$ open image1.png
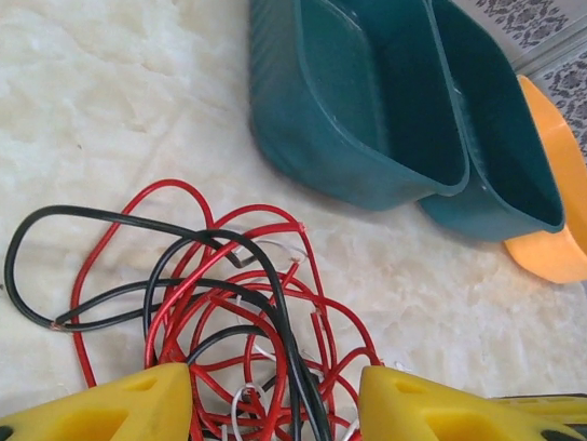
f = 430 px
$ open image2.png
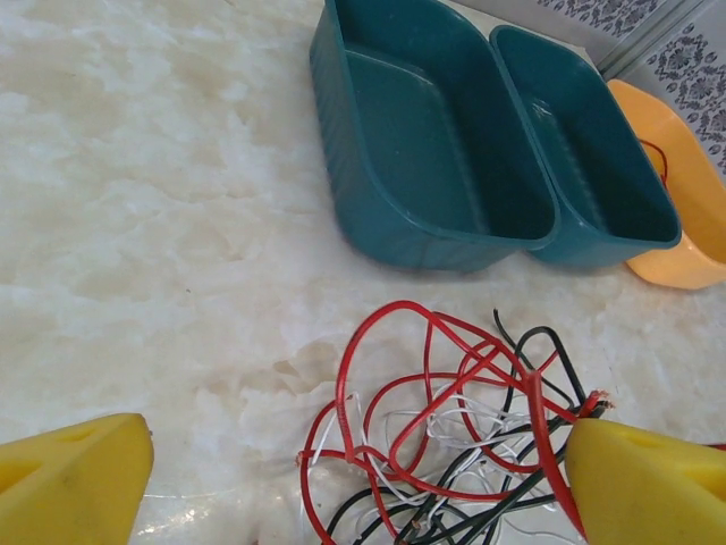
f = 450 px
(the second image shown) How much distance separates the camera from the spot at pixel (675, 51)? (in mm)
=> 673 mm
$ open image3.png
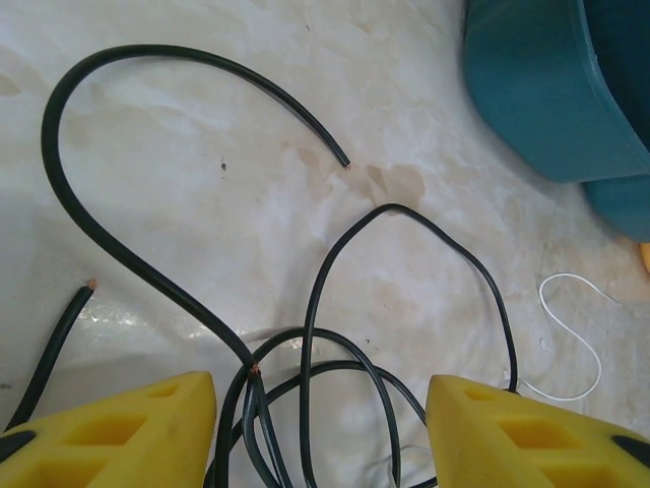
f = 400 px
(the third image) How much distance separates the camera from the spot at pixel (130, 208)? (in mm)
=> 112 mm
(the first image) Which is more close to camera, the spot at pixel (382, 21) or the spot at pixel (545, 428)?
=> the spot at pixel (545, 428)
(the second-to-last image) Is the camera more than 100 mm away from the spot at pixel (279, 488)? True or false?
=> true
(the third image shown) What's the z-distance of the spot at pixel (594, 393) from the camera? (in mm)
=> 302 mm
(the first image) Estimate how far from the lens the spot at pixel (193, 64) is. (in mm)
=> 266 mm
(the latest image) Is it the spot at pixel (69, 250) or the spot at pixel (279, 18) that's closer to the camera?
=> the spot at pixel (69, 250)
